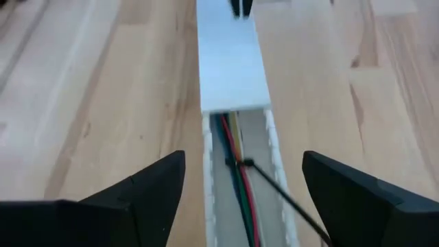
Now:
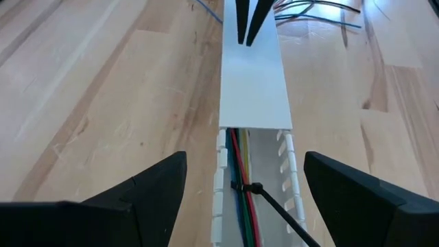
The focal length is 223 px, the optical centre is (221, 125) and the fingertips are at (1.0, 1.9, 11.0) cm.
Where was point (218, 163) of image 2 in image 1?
[205, 146]
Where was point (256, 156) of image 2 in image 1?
[247, 132]
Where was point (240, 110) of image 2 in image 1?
[219, 95]
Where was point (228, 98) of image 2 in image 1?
[207, 85]
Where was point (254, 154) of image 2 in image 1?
[244, 130]
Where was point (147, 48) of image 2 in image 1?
[132, 42]
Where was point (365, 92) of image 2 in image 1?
[354, 50]
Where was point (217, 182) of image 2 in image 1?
[205, 165]
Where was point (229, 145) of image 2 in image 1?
[219, 126]
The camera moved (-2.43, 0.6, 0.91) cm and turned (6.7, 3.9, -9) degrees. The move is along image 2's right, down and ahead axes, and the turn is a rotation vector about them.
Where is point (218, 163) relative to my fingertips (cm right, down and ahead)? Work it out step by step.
In image 1: (205, 146)
Lens distortion: small
With the camera's turn undone = (205, 146) rotated by (-6.7, -3.9, 9) degrees = (184, 169)
Parallax in x = 184 - 218 = -34 px
Pixels from centre = 184 - 221 = -37 px
Depth = (focal length * move right - pixels from centre * move ahead) / parallax = (223 * (-2.43) - (-37) * 0.91) / (-34) = (-541.89 - (-33.67)) / (-34) = -508.22 / (-34) = 14.9 cm
Right of the camera = (x - centre x) * depth / focal length = (218 - 221) * 14.9 / 223 = -0.2 cm
Down from the camera = (y - centre y) * depth / focal length = (163 - 125) * 14.9 / 223 = 2.5 cm
Offset = (right, down, depth) - fingertips = (-0.2, 2.5, 14.9) - (1.0, 1.9, 11.0) = (-1.2, 0.6, 3.9) cm
Is that point where the fingertips would close? no
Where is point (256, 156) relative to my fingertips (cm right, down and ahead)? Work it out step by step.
In image 1: (247, 132)
Lens distortion: small
With the camera's turn undone = (247, 132) rotated by (-6.7, -3.9, 9) degrees = (228, 161)
Parallax in x = 228 - 256 = -28 px
Pixels from centre = 228 - 221 = 7 px
Depth = (focal length * move right - pixels from centre * move ahead) / parallax = (223 * (-2.43) - 7 * 0.91) / (-28) = (-541.89 - 6.37) / (-28) = -548.26 / (-28) = 19.6 cm
Right of the camera = (x - centre x) * depth / focal length = (256 - 221) * 19.6 / 223 = 3.1 cm
Down from the camera = (y - centre y) * depth / focal length = (156 - 125) * 19.6 / 223 = 2.7 cm
Offset = (right, down, depth) - fingertips = (3.1, 2.7, 19.6) - (1.0, 1.9, 11.0) = (2.1, 0.8, 8.6) cm
Is that point where the fingertips would close? no
